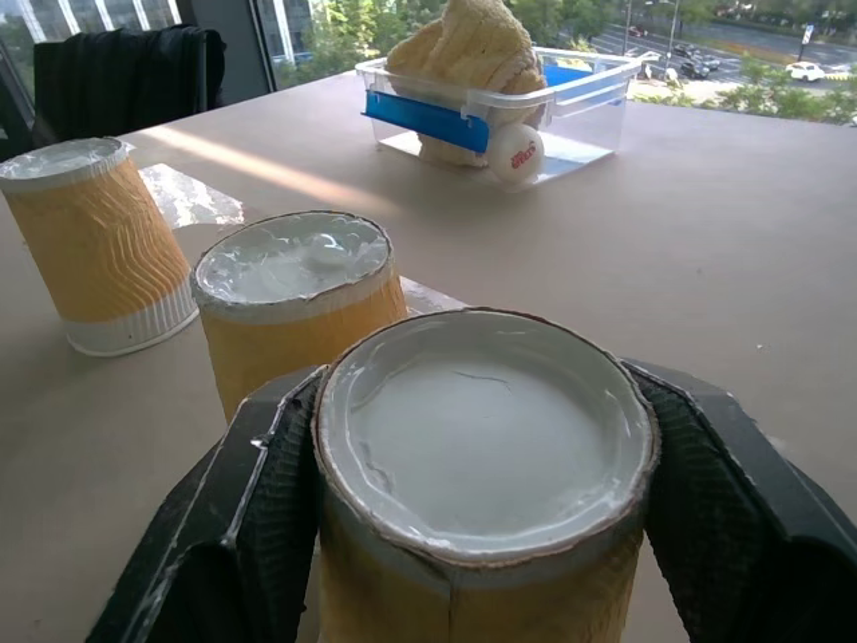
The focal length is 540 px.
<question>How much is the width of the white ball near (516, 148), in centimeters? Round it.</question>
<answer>About 4 centimeters</answer>
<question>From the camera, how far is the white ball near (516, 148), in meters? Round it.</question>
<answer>About 0.37 meters</answer>
